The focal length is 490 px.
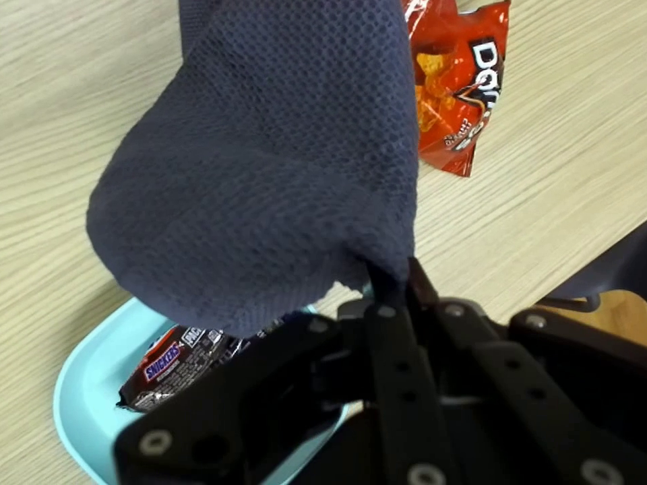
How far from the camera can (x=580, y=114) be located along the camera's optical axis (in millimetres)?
452

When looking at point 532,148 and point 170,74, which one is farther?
point 532,148

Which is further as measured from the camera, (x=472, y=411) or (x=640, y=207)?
(x=640, y=207)

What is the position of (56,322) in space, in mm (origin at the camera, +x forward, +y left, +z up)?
(329, 182, -54)

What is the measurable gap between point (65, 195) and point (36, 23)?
107 millimetres

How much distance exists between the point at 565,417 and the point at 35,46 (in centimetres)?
34.2

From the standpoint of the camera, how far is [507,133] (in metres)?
0.428

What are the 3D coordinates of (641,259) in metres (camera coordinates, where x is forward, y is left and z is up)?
(0.855, -0.536, -0.028)

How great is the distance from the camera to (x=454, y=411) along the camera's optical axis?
0.313 ft

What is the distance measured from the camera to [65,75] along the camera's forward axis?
1.004 feet

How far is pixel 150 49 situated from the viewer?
1.052 ft

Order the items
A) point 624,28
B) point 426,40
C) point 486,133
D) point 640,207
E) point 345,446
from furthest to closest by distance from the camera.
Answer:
1. point 640,207
2. point 624,28
3. point 486,133
4. point 426,40
5. point 345,446

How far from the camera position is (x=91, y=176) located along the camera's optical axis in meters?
0.321

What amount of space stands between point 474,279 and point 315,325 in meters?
0.348

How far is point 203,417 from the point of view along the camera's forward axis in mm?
89

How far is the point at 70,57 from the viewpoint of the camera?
0.305 metres

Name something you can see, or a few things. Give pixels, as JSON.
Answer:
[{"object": "slate-blue cloth", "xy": [286, 135]}]

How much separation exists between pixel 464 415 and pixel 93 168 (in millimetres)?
300
